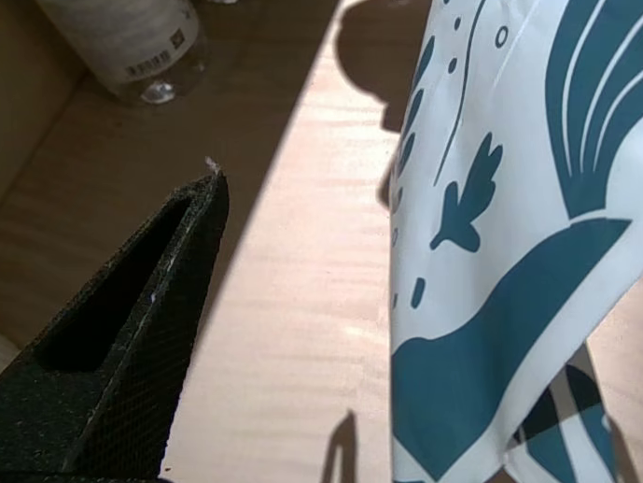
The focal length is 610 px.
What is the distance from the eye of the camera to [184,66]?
13.97 inches

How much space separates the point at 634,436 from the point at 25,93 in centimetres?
35.7

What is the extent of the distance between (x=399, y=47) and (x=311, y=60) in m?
0.053

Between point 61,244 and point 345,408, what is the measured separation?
7.07 inches

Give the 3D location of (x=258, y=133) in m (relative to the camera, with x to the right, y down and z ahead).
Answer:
(-0.033, -0.060, 0.341)

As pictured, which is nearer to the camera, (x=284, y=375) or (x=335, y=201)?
(x=284, y=375)

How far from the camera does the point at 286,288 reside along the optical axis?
0.949ft

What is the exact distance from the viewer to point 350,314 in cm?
27.5

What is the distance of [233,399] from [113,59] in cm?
19.2

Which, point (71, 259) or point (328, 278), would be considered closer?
point (328, 278)

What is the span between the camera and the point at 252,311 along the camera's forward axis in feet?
0.944

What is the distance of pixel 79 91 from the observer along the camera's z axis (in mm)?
392

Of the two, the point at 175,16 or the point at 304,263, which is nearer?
the point at 304,263

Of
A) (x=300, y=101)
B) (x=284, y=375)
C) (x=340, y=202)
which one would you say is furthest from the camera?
(x=300, y=101)

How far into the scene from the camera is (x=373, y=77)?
34.0 cm

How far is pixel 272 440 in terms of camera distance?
0.841ft

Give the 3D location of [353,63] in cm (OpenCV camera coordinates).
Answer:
(2.0, -10.3, 35.0)

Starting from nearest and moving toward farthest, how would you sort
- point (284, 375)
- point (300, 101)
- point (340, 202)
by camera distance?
point (284, 375) → point (340, 202) → point (300, 101)

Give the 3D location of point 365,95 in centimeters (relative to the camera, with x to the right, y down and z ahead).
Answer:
(2.6, -8.1, 33.5)

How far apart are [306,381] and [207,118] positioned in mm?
170

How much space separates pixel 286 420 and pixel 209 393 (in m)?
0.037

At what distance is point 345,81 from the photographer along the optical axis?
0.344m

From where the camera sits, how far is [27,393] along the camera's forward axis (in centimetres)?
8.1
